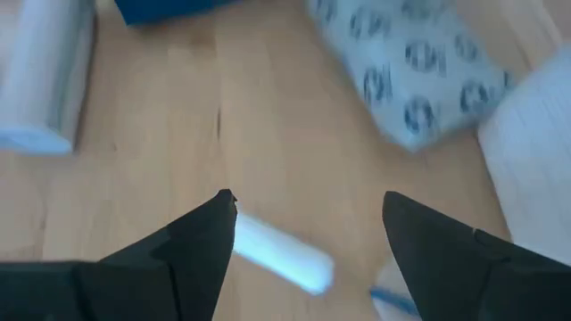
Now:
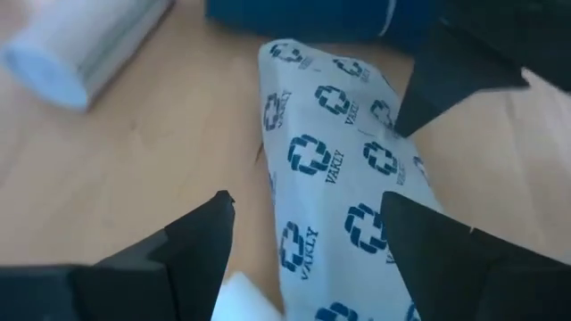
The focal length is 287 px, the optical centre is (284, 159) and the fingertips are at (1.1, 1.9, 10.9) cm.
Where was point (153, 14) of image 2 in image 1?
[83, 49]
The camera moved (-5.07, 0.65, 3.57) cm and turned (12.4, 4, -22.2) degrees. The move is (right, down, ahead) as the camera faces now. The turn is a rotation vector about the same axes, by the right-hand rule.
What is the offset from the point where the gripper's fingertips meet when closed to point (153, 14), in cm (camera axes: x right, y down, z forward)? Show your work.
Match in image 1: (83, 49)
Lens distortion: small
With the camera's turn undone = (83, 49) rotated by (-12.4, -4, 22.2) degrees = (115, 44)
Parallax in x = 115 − 153 = -38 px
Pixels from centre = 115 − 284 = -169 px
Depth = (focal length × move right − pixels from centre × move ahead) / parallax = (287 × (-5.07) − (-169) × 3.57) / (-38) = (-1455.09 − (-603.33)) / (-38) = -851.76 / (-38) = 22.4 cm
Right of the camera ≈ -10.3 cm
Down from the camera ≈ -11.5 cm
From the fingertips = (right, down, depth) − fingertips = (-10.3, -11.5, 22.4) − (1.1, 1.9, 10.9) = (-11.4, -13.4, 11.5) cm
Between the fingers? no
